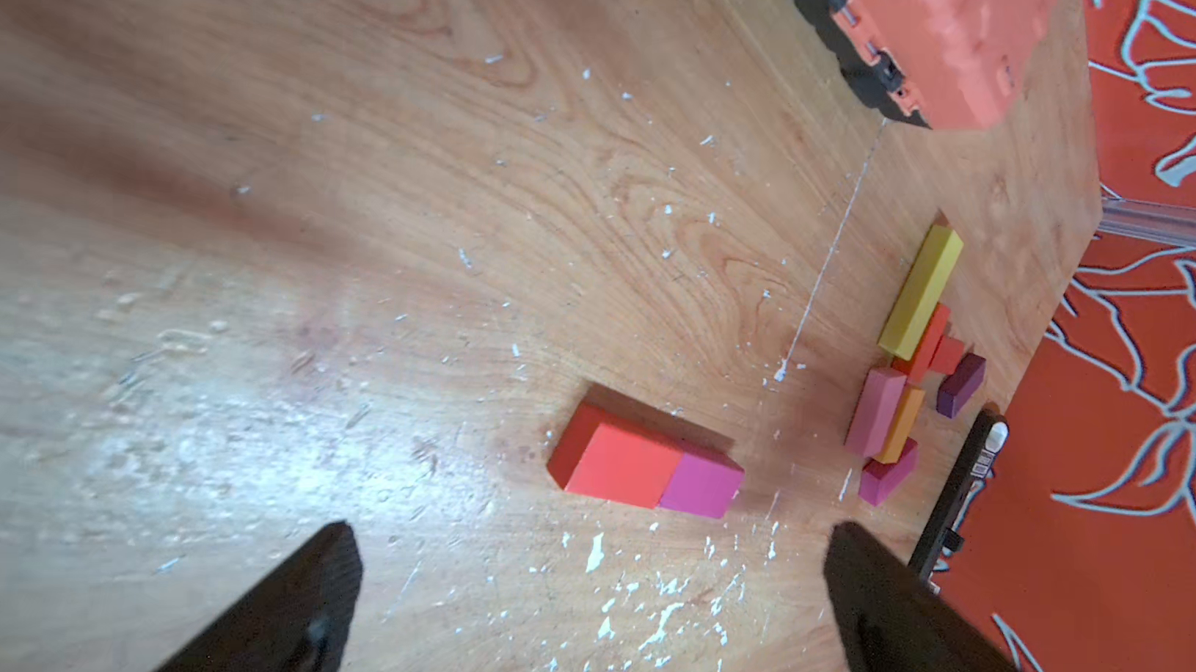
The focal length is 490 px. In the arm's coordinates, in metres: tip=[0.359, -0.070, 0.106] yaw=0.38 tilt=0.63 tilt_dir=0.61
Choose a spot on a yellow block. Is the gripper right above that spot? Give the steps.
Yellow block: at (921, 292)
Where the gripper would land: (436, 357)
Offset right in the image ≈ 0.326 m
Offset up in the image ≈ -0.048 m (as if seen from straight overhead; perspective puts the point's pixel above the landing spot)
Image right, in the arm's axes = (cos(yaw), sin(yaw)) = (cos(0.38), sin(0.38)) = (0.929, 0.371)
Image up, in the arm's axes = (-sin(yaw), cos(yaw)) = (-0.371, 0.929)
Move = offset right × image right + offset up × image up = 0.326 × (0.929, 0.371) + (-0.048) × (-0.371, 0.929) = (0.321, 0.076) m
Goal = tip + move = (0.359, -0.070) + (0.321, 0.076) = (0.680, 0.006) m
Length of the move = √(0.321² + 0.076²) = 0.330 m
Lined up (within 0.02 m)? 0.330 ≥ 0.02, so no
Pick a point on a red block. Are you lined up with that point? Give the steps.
Red block: at (613, 460)
Where the gripper would land: (436, 357)
Offset right in the image ≈ 0.063 m
Offset up in the image ≈ -0.058 m
Image right, in the arm's axes = (cos(yaw), sin(yaw)) = (cos(0.38), sin(0.38)) = (0.929, 0.371)
Image up, in the arm's axes = (-sin(yaw), cos(yaw)) = (-0.371, 0.929)
Move = offset right × image right + offset up × image up = 0.063 × (0.929, 0.371) + (-0.058) × (-0.371, 0.929) = (0.080, -0.031) m
Goal = tip + move = (0.359, -0.070) + (0.080, -0.031) = (0.439, -0.101) m
Length of the move = √(0.080² + (-0.031)²) = 0.086 m
Lined up (within 0.02 m)? 0.086 ≥ 0.02, so no
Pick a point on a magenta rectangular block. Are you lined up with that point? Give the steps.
Magenta rectangular block: at (883, 386)
Where the gripper would land: (436, 357)
Offset right in the image ≈ 0.301 m
Offset up in the image ≈ -0.111 m
Image right, in the arm's axes = (cos(yaw), sin(yaw)) = (cos(0.38), sin(0.38)) = (0.929, 0.371)
Image up, in the arm's axes = (-sin(yaw), cos(yaw)) = (-0.371, 0.929)
Move = offset right × image right + offset up × image up = 0.301 × (0.929, 0.371) + (-0.111) × (-0.371, 0.929) = (0.321, 0.009) m
Goal = tip + move = (0.359, -0.070) + (0.321, 0.009) = (0.680, -0.061) m
Length of the move = √(0.321² + 0.009²) = 0.321 m
Lined up (within 0.02 m)? 0.321 ≥ 0.02, so no
